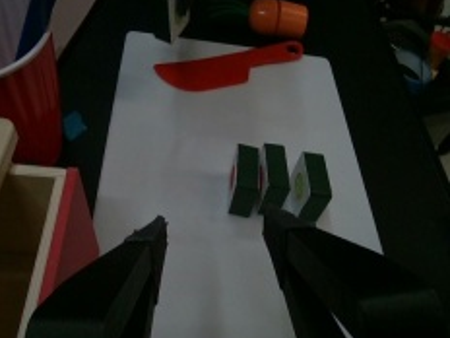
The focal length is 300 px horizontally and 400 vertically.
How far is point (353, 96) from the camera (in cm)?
37.7
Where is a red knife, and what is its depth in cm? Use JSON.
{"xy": [225, 65], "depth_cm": 36.3}
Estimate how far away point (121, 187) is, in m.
0.274
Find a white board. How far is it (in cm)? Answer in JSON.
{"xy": [177, 148], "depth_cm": 30.1}
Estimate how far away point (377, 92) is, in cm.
38.6
